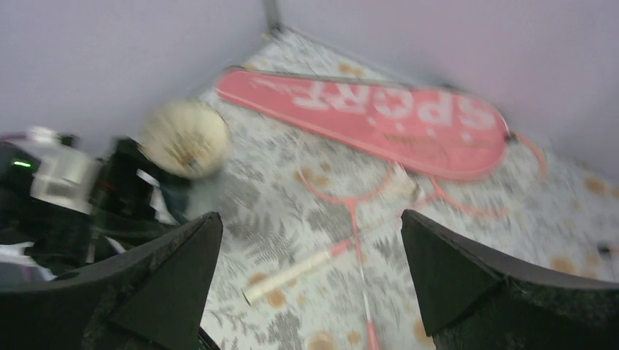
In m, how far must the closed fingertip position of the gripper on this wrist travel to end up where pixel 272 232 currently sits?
0.47

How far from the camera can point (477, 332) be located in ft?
0.27

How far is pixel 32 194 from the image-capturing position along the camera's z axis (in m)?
0.33

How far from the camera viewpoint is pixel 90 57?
67.2 centimetres

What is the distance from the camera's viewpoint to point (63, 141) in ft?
0.99

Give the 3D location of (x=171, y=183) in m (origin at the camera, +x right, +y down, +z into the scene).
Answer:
(-0.117, 0.004, 0.261)

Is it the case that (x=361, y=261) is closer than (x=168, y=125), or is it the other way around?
(x=168, y=125)

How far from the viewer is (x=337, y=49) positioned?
2.912ft

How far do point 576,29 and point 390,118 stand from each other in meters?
0.34

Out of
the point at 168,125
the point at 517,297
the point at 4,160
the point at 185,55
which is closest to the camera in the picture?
the point at 517,297

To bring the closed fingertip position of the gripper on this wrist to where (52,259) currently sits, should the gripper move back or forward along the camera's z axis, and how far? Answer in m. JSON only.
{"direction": "forward", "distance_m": 0.175}

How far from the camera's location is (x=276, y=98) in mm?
768

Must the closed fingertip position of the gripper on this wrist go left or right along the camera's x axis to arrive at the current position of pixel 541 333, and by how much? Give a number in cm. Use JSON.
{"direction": "right", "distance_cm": 4.4}

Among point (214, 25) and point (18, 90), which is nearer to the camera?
point (18, 90)

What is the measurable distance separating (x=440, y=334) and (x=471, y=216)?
0.56 metres

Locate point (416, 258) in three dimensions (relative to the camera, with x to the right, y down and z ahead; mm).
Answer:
(43, 33, 129)

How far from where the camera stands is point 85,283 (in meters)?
0.07

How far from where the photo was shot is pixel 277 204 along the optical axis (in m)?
0.64

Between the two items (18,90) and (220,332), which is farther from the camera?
(18,90)

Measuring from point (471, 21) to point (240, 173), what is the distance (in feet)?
1.83

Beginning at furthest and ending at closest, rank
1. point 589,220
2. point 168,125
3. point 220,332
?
1. point 589,220
2. point 220,332
3. point 168,125

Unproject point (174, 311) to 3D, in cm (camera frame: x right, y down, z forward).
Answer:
(-4.4, 4.2, 9.9)

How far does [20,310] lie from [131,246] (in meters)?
0.35

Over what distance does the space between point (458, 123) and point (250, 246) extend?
508 mm

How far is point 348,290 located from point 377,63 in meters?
0.59

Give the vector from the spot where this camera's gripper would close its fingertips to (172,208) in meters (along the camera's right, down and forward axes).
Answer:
(-0.139, 0.012, 0.165)

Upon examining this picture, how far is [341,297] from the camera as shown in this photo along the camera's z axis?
1.762ft
